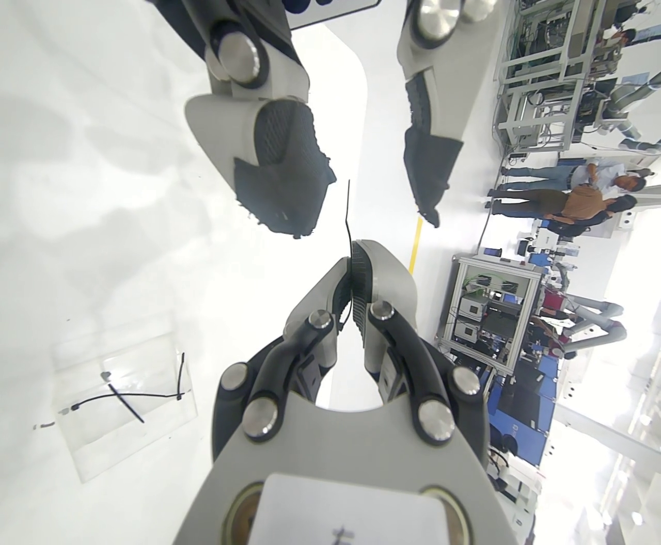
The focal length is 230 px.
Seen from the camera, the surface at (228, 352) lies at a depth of 13 in.
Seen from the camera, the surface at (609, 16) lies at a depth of 105 in.
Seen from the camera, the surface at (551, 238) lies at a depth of 211 in.
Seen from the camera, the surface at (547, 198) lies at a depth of 117 in.
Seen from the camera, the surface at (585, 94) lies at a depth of 110 in.
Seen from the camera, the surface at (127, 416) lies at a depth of 10 in.
